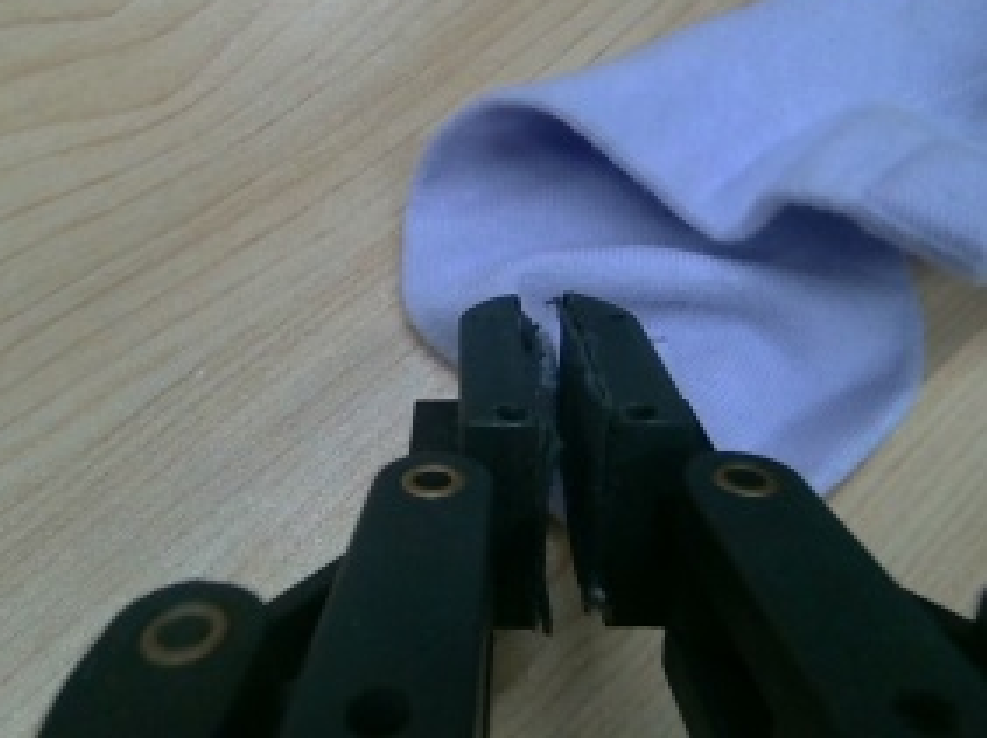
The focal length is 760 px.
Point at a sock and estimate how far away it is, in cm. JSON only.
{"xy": [712, 183], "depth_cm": 9.9}
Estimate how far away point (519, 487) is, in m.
0.074
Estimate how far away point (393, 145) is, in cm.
13.3
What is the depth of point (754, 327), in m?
0.100
